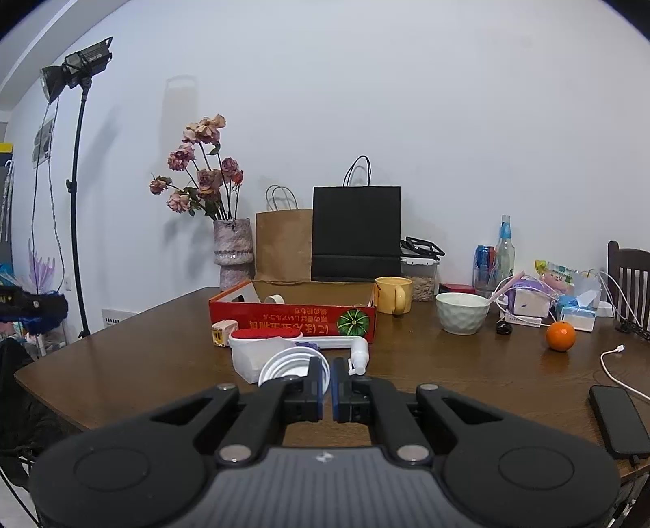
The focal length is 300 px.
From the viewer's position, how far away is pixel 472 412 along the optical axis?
0.074 metres

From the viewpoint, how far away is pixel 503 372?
1.353 ft

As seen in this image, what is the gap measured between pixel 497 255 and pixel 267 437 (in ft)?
3.132

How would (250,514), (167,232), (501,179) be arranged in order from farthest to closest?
(167,232), (501,179), (250,514)

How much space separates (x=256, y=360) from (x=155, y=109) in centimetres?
128.3

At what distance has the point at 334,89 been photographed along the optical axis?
86.0cm

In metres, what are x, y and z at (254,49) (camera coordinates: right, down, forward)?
(-0.278, -0.950, 0.871)

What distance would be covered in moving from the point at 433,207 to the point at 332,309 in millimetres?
558

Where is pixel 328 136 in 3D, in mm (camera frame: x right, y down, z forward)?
(6, -517, 906)

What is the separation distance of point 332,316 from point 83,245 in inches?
61.93

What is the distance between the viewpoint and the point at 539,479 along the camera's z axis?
39mm

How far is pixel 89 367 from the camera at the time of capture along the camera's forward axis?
409 millimetres

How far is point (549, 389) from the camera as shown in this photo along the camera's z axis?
342mm

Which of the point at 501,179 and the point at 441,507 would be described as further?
the point at 501,179

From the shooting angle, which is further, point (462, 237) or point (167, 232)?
point (167, 232)

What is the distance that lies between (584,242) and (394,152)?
2.490 ft

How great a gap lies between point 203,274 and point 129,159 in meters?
0.700

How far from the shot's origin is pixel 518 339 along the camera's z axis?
0.537 meters

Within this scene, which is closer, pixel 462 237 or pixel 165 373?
pixel 165 373

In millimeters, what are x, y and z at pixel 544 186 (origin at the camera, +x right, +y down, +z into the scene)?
(733, -360, 776)

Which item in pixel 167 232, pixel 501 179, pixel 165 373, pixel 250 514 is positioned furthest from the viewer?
pixel 167 232

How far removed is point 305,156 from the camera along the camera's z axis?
937 millimetres

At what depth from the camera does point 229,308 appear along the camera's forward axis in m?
0.581
